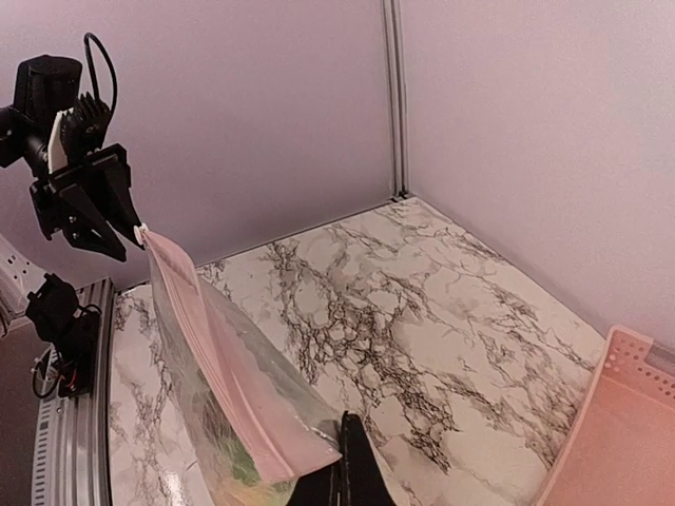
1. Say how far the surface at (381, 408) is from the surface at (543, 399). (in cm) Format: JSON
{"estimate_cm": 21.0}
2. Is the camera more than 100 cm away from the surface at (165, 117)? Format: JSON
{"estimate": false}
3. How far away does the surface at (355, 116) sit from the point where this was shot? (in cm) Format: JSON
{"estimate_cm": 77.4}
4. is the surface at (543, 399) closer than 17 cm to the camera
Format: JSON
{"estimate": false}
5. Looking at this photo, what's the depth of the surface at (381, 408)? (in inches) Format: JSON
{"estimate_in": 16.3}
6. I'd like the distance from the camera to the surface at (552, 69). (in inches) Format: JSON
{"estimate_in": 15.9}
